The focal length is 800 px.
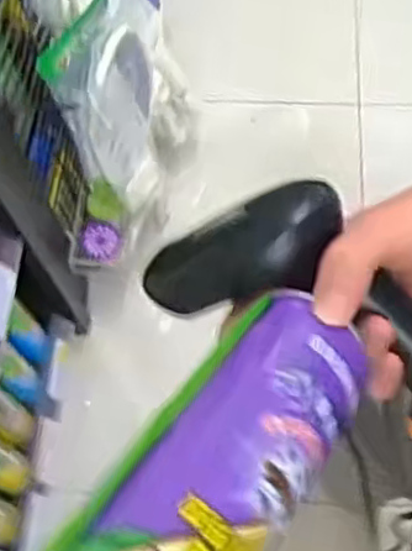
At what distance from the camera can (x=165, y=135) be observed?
4.640 feet

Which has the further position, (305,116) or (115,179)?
(305,116)

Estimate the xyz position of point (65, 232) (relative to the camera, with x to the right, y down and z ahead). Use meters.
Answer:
(-0.229, -0.072, 1.325)

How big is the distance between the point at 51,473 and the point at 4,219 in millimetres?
471

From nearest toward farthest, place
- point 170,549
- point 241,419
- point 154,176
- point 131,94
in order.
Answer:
point 170,549 → point 241,419 → point 131,94 → point 154,176

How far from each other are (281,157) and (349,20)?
411 millimetres

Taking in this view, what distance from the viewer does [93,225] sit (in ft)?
4.405

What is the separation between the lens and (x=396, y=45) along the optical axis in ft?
6.312

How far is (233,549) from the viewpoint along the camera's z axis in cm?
27.8

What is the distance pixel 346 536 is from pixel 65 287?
1.972 ft

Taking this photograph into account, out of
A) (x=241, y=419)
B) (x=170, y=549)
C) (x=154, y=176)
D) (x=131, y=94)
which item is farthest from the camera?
(x=154, y=176)

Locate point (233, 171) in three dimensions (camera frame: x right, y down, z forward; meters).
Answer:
(0.060, -0.228, 1.731)

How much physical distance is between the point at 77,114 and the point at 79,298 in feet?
1.269

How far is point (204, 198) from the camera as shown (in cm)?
176.2

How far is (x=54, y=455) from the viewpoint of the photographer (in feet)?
4.342

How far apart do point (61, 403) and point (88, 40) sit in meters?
0.597

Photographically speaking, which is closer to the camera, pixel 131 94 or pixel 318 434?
pixel 318 434

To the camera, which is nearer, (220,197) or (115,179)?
(115,179)

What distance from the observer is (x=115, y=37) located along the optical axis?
111.5 cm

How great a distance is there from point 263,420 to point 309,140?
144.3cm

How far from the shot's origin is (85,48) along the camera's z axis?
41.99 inches

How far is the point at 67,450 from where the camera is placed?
52.68 inches

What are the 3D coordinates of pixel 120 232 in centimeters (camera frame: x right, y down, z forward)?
(-14.5, -7.4, 136.5)
